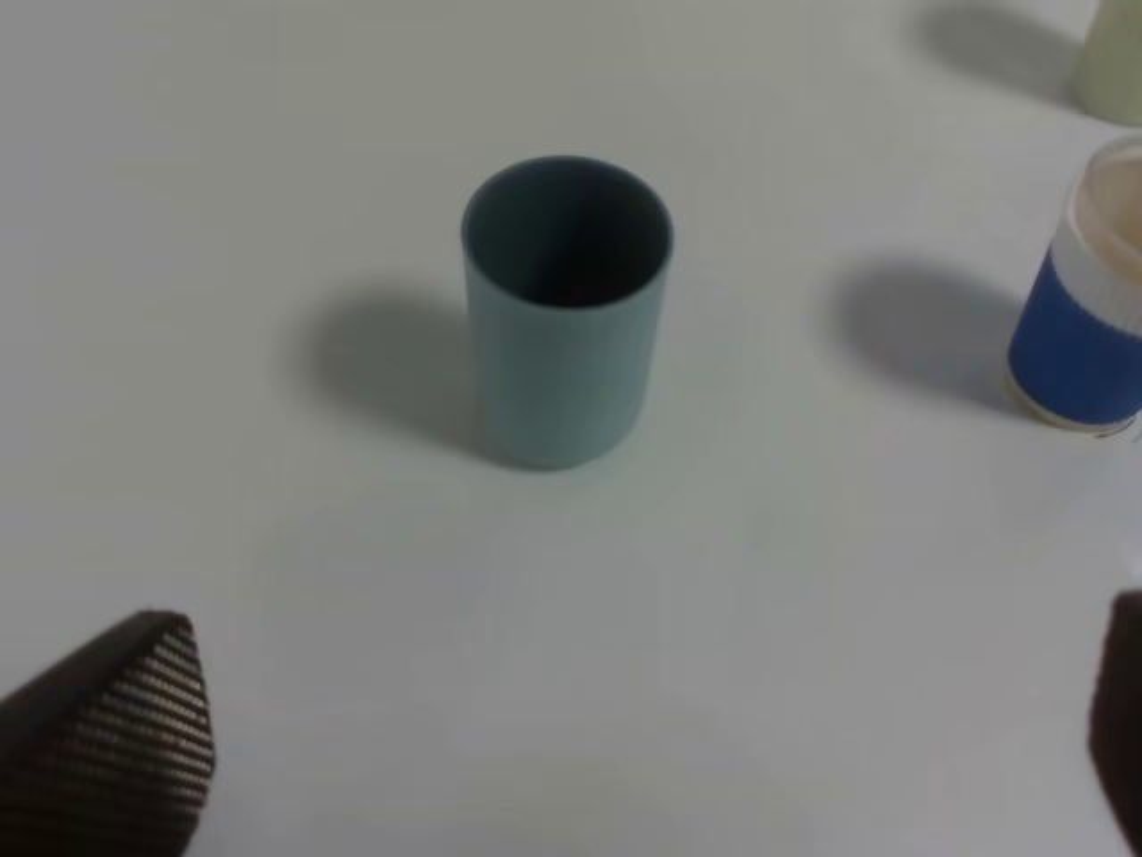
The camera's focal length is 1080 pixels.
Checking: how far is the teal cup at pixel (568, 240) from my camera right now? 37.8 cm
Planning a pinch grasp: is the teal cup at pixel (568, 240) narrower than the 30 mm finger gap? No
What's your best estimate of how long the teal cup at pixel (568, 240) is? 10.8 cm
